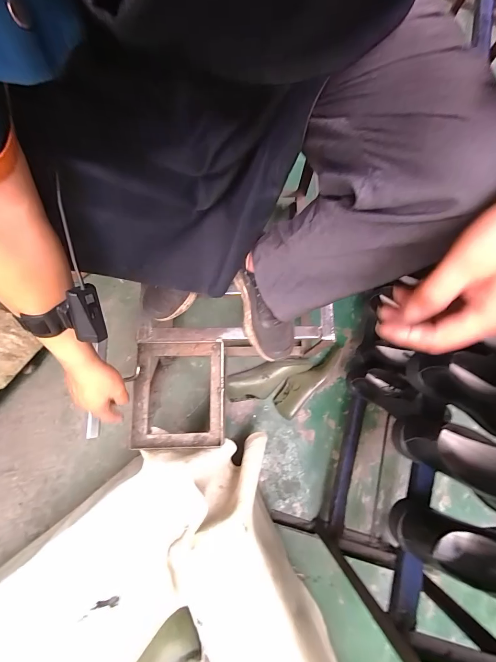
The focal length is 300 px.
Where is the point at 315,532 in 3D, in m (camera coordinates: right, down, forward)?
(0.183, 0.546, 0.820)

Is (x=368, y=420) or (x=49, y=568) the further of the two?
(x=368, y=420)

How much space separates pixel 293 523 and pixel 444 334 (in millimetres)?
801

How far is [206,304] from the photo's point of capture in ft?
3.12

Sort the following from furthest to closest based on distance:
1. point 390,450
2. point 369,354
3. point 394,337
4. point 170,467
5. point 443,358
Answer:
point 390,450 > point 369,354 > point 170,467 > point 443,358 > point 394,337

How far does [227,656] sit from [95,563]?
0.836 ft

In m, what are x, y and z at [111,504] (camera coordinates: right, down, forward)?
(-0.245, 0.311, 0.542)

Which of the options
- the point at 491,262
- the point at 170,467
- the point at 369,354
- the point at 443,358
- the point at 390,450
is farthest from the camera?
the point at 390,450

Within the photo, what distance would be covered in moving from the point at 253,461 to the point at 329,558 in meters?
0.43

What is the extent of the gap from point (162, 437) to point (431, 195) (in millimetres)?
611

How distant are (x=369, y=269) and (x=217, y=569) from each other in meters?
0.53

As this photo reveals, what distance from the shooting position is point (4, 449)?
86.1 centimetres

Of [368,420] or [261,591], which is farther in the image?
[368,420]

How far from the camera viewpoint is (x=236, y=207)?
536 mm

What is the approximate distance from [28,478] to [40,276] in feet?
2.57

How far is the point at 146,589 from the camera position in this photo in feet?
1.59

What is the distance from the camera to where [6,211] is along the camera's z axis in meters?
0.29

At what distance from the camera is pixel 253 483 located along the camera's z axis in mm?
601

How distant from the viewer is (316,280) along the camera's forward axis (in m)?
0.45

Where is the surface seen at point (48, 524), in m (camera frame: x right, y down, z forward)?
(-0.533, 0.516, 0.806)

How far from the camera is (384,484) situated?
2.888ft

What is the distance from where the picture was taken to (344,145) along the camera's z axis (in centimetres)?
32.7

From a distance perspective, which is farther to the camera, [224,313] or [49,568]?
[224,313]
